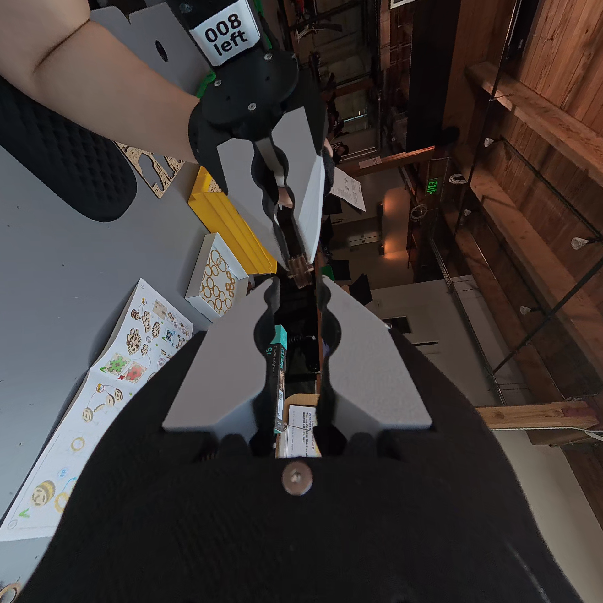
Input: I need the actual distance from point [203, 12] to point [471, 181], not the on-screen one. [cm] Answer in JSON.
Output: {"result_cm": 533}
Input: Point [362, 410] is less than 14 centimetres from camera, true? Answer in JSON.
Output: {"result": true}
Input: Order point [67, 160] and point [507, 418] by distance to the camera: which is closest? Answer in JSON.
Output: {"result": "point [67, 160]"}
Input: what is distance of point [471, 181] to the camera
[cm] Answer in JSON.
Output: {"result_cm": 423}
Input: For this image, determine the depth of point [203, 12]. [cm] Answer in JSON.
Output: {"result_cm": 15}
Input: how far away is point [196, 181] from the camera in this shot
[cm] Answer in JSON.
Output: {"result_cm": 55}
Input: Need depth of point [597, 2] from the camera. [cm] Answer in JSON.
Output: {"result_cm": 221}
